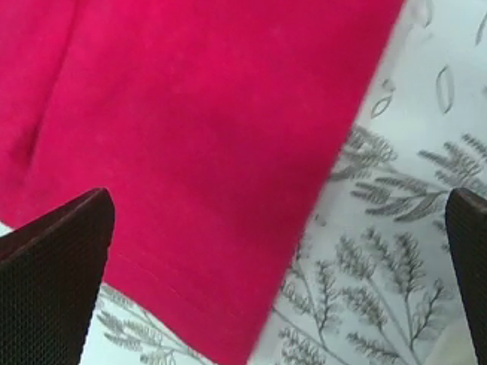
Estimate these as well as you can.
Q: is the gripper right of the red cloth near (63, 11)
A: yes
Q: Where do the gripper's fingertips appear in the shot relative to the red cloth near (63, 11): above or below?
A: below
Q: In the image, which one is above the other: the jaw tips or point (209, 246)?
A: the jaw tips
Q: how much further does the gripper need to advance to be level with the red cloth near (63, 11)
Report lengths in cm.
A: 8.3 cm
